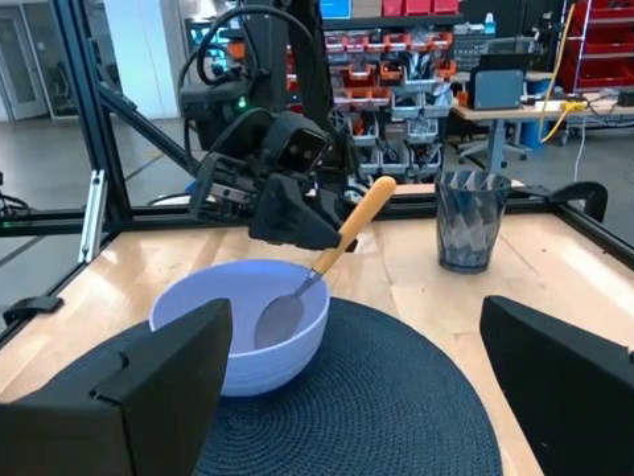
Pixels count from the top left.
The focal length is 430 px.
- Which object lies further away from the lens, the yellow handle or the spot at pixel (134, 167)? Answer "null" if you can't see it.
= spot at pixel (134, 167)
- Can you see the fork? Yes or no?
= no
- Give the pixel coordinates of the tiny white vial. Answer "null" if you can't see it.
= null
